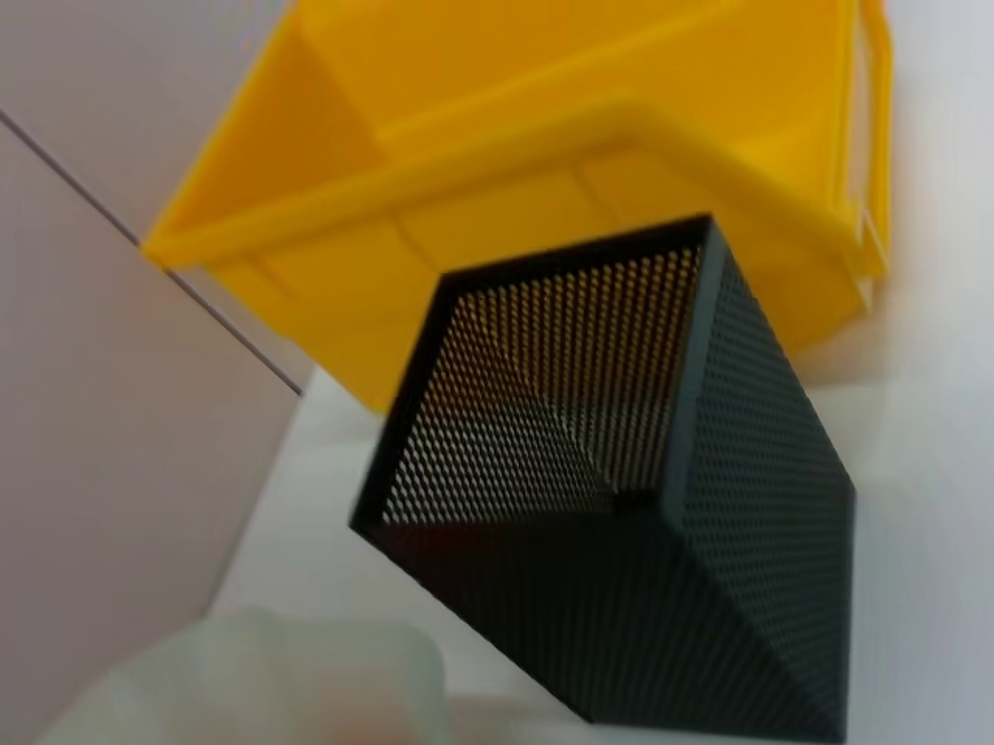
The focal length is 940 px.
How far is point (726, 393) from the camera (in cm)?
18.8
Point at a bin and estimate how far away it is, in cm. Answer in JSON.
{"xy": [401, 143], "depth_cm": 42.1}
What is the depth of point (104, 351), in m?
0.359
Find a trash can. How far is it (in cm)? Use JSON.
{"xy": [609, 477], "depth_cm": 28.6}
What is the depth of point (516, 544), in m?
0.179
